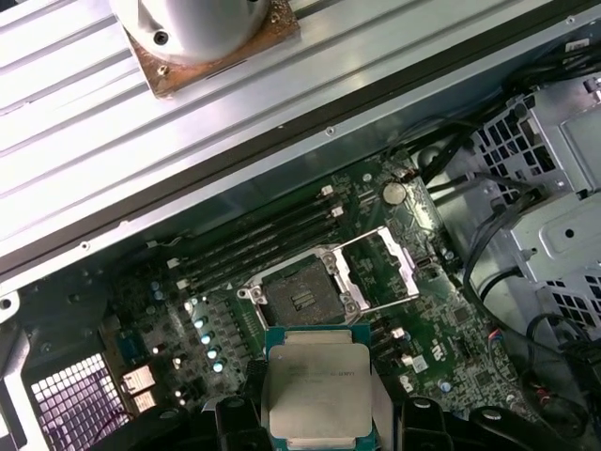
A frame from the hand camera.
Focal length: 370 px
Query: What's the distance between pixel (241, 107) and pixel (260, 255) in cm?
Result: 14.6
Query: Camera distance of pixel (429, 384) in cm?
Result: 32.5
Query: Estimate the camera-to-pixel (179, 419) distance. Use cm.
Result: 10.1
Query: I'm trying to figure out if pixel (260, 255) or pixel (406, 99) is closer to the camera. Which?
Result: pixel (406, 99)
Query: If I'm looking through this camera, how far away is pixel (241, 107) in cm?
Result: 36.3
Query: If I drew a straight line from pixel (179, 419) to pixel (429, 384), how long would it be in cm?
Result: 28.2
